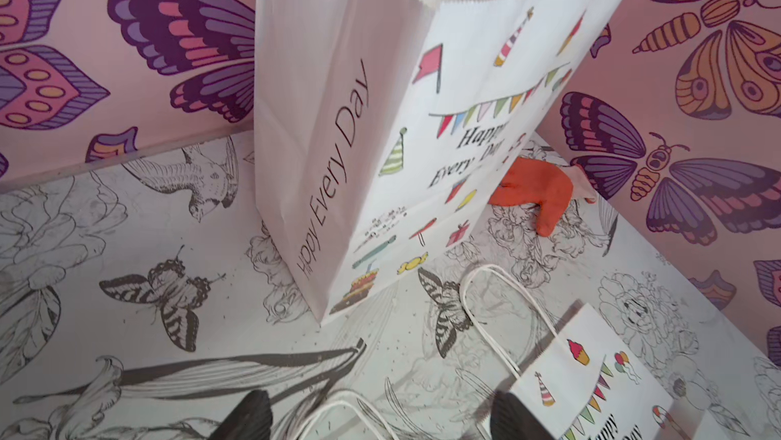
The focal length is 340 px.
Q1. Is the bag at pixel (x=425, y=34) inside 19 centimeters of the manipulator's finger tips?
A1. yes

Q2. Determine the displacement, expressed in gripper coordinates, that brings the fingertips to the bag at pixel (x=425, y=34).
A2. right 1.4 centimeters / up 8.7 centimeters / forward 7.3 centimeters

